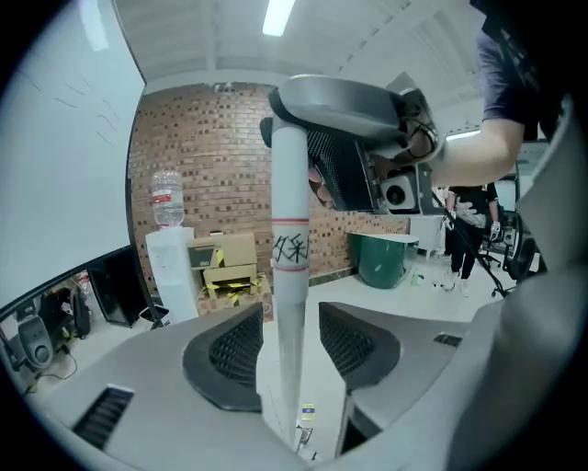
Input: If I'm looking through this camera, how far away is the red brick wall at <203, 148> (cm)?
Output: Somewhere near 109.1 centimeters.
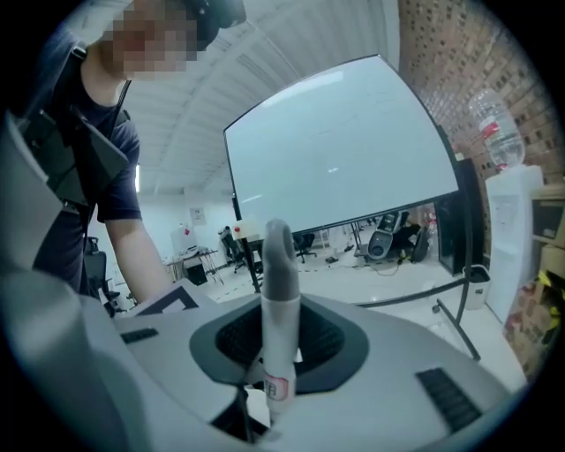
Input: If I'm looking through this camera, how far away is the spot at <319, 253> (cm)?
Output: Somewhere near 296.9 centimeters.
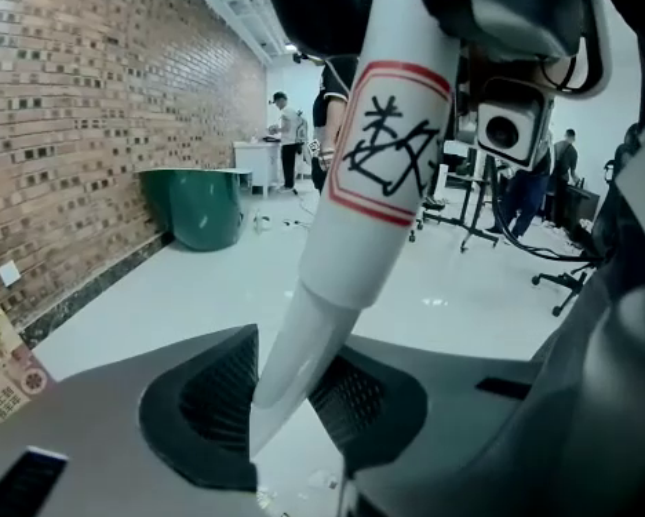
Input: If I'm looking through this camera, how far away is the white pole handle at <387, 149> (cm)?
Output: Somewhere near 4.9 centimeters.
